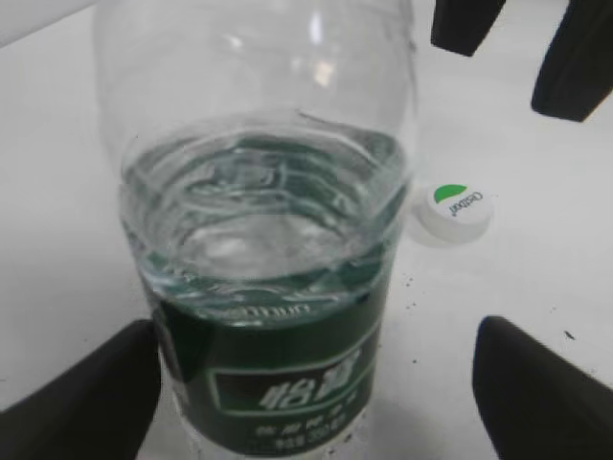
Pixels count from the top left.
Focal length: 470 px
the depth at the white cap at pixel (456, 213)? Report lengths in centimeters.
roughly 21.5 centimeters
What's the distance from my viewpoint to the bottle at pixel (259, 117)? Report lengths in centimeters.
roughly 30.1 centimeters
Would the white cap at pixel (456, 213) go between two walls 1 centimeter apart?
no
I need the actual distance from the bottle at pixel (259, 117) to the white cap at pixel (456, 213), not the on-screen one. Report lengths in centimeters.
roughly 14.4 centimeters
